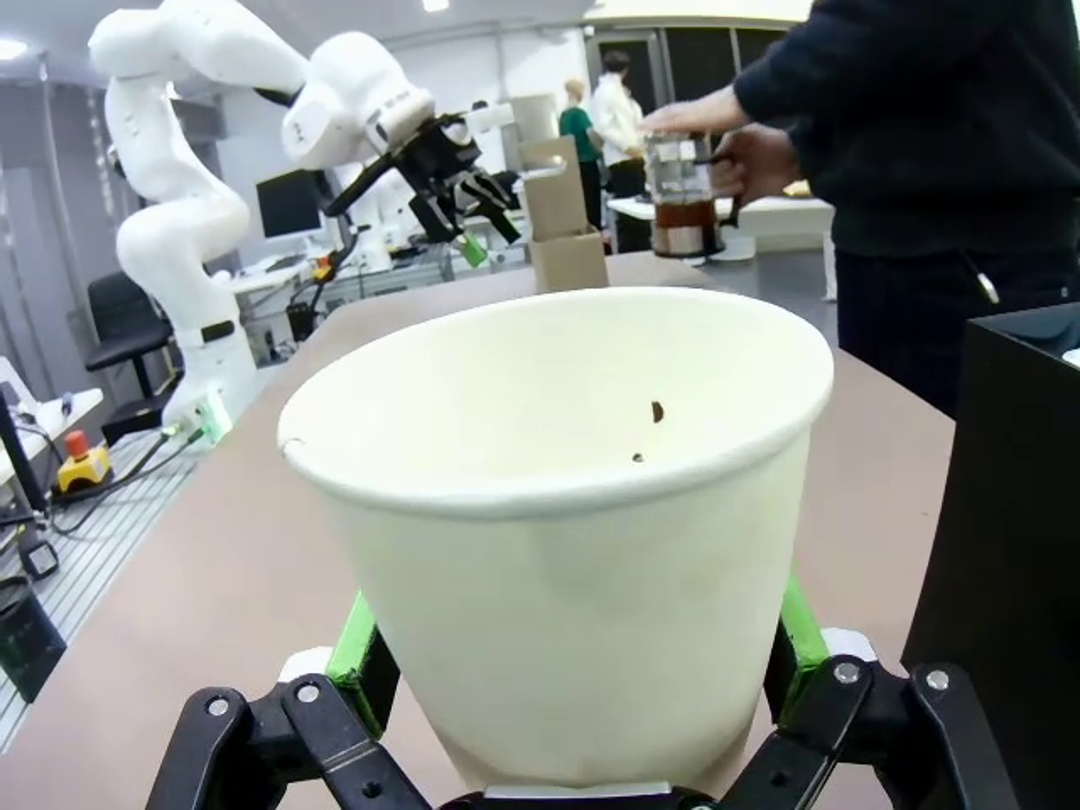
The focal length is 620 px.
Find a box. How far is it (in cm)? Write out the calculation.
Pixel: (567, 262)
Endpoints: (536, 268), (604, 259)
Size in the image = sqrt((604 - 536)^2 + (268 - 259)^2) = 69 px
Actual size: about 9.0 cm
Depth = focal length * actual size / size in the image = 620 * 9.0 / 69 = 80.9 cm
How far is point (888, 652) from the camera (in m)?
0.215
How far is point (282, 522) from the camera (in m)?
0.392
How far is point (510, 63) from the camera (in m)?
5.851
